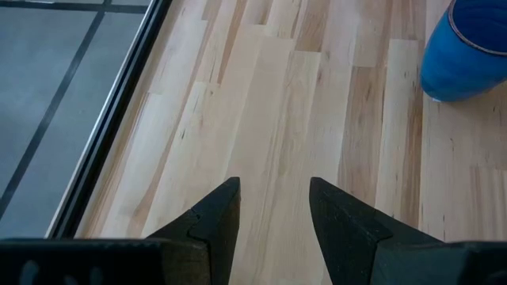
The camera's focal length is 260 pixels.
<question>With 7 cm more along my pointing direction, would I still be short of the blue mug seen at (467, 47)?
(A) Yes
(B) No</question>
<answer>(A)</answer>
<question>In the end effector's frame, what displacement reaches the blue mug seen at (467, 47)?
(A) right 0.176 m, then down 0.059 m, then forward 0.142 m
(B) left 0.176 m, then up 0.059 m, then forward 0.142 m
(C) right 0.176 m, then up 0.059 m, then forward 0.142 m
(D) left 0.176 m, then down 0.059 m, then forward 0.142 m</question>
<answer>(C)</answer>
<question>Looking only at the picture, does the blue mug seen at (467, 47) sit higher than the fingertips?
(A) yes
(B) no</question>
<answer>(A)</answer>
